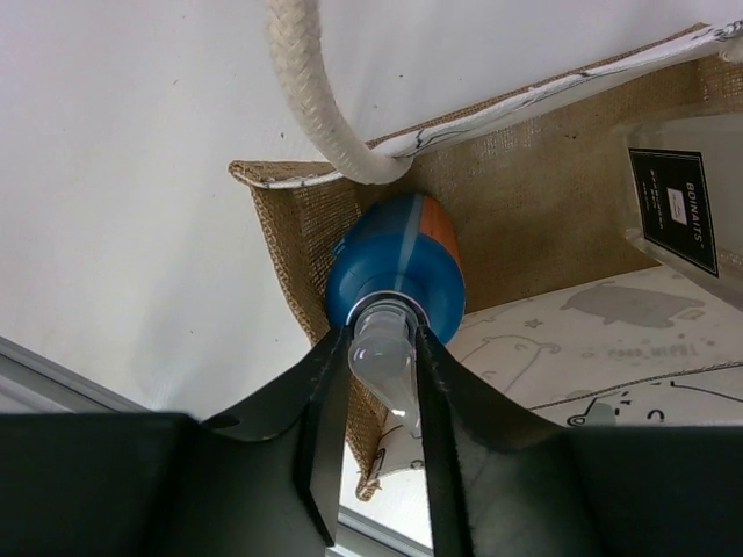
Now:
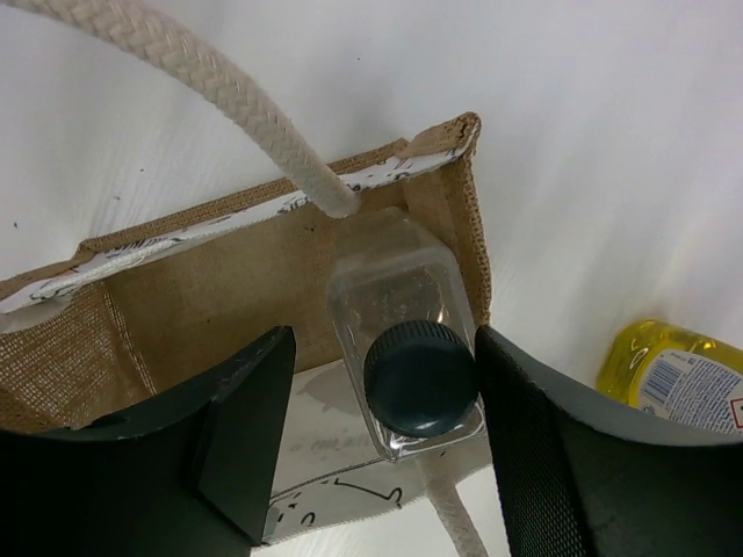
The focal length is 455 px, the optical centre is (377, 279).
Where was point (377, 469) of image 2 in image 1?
[725, 375]
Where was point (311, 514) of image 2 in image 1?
[657, 411]
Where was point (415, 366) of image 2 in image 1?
moved
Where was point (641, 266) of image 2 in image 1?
out of view
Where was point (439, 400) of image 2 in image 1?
moved
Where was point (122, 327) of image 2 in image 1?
hidden
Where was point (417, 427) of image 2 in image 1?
moved
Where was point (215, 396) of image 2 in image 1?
on the gripper
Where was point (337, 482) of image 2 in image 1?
[673, 384]
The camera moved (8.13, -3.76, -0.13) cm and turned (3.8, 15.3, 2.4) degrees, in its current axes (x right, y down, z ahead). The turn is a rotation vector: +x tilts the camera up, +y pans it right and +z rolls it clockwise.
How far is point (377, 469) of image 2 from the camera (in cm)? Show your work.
Match in image 1: (725, 375)
Lens distortion: small
Corrected for the turn = (725, 375) rotated by (-3.8, -15.3, -2.4) degrees = (569, 380)
Shift in x = 569 − 377 = 192 px
Pixels from centre = 569 − 377 = 192 px
Depth = (focal length × move right − pixels from centre × move ahead) / shift = (455 × 8.13 − 192 × (-0.13)) / 192 = (3699.15 − (-24.96)) / 192 = 3724.11 / 192 = 19.4 cm
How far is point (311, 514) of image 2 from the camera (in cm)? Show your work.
Match in image 1: (657, 411)
Lens distortion: small
Corrected for the turn = (657, 411) rotated by (-3.8, -15.3, -2.4) degrees = (519, 419)
Shift in x = 519 − 311 = 208 px
Pixels from centre = 519 − 377 = 142 px
Depth = (focal length × move right − pixels from centre × move ahead) / shift = (455 × 8.13 − 142 × (-0.13)) / 208 = (3699.15 − (-18.46)) / 208 = 3717.61 / 208 = 17.9 cm
